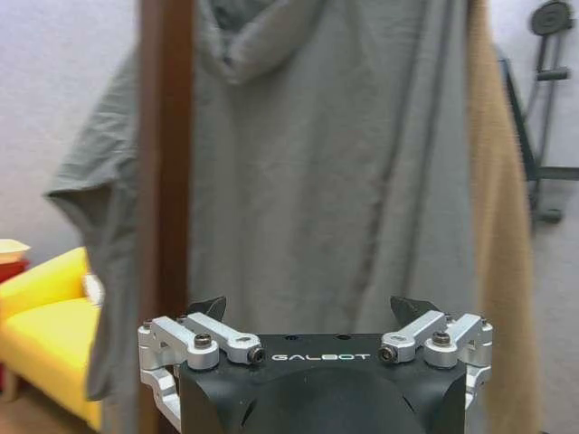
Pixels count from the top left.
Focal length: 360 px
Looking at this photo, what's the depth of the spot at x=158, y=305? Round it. Approx. 30 cm.
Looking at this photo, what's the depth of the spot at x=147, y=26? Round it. Approx. 27 cm.
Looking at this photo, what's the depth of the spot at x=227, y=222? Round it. Approx. 35 cm.
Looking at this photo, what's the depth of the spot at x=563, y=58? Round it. Approx. 106 cm.
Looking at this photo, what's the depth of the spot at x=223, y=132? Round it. Approx. 35 cm.
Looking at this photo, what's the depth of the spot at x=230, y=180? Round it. Approx. 35 cm.
